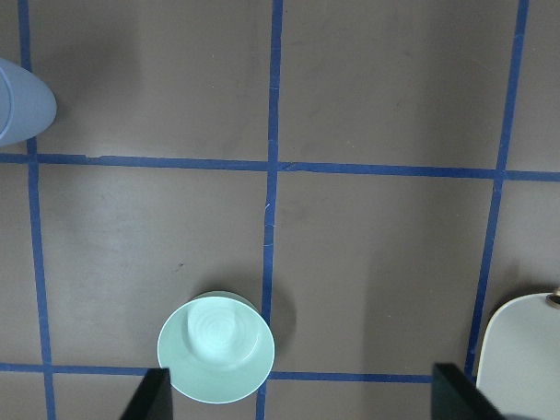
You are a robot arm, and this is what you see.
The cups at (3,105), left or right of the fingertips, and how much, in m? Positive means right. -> -0.217
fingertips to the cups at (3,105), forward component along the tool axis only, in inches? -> 7.3
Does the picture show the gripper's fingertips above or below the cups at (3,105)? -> below
